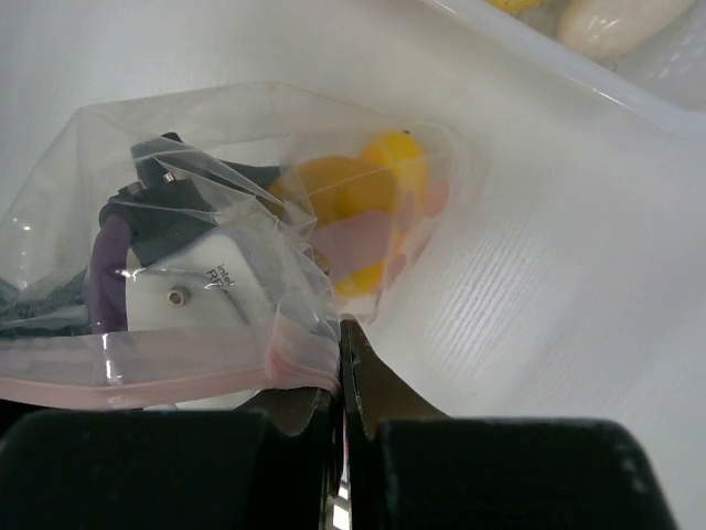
From the lens, the point at (11, 166) is about 364 mm away.
From the lens, the point at (318, 325) is about 127 mm away.
From the lens, the point at (677, 76) is about 283 mm away.
From the lens, the point at (154, 281) is about 117 mm away.
From the lens, the point at (483, 433) is about 33 mm away.
From the lens, the point at (230, 127) is about 337 mm away.
